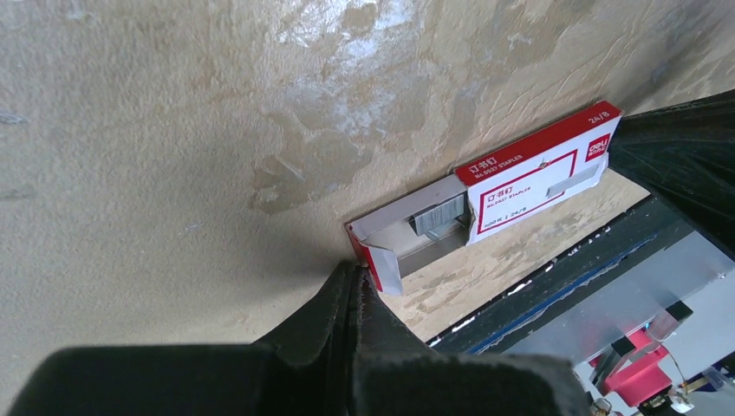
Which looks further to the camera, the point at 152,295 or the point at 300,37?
the point at 152,295

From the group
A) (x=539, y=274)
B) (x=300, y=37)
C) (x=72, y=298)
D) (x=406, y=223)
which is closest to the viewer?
(x=300, y=37)

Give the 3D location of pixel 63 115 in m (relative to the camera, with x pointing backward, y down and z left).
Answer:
(-0.071, -0.019, 0.060)

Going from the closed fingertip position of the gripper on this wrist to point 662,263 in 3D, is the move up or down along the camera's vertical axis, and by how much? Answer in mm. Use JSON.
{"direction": "down", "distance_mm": 28}

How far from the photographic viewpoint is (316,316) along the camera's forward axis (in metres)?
0.09

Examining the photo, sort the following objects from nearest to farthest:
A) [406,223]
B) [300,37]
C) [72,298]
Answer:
[300,37] → [72,298] → [406,223]

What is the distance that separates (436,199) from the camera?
129mm

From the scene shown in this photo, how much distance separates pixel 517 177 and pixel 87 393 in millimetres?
134

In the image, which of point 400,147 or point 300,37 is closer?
point 300,37

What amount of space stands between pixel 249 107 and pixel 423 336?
0.20 meters

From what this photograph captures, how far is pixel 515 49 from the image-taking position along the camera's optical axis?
0.360ft

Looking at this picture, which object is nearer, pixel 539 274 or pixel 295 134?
pixel 295 134

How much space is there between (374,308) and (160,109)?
68mm

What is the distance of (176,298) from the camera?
0.392 feet

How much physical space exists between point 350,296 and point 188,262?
0.163 ft

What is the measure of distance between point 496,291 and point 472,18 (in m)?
0.19

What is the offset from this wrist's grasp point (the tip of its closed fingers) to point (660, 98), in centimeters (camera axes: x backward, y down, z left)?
(-1.9, -7.5, -13.8)

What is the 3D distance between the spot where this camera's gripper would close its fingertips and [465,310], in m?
0.12

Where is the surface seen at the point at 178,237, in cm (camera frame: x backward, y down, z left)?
(-10.3, 0.7, 5.4)

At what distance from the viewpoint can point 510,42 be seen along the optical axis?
0.351ft

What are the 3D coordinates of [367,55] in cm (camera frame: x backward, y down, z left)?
(-9.0, -3.8, 0.2)

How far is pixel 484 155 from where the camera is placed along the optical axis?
0.454ft

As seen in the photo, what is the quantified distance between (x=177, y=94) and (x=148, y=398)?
0.07m

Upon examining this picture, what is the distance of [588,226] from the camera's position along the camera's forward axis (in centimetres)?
23.8

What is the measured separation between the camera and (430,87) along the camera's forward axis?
106 millimetres

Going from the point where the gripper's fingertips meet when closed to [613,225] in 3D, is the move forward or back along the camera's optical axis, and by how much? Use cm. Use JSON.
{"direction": "forward", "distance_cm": 10.1}

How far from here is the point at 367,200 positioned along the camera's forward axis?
5.01 inches
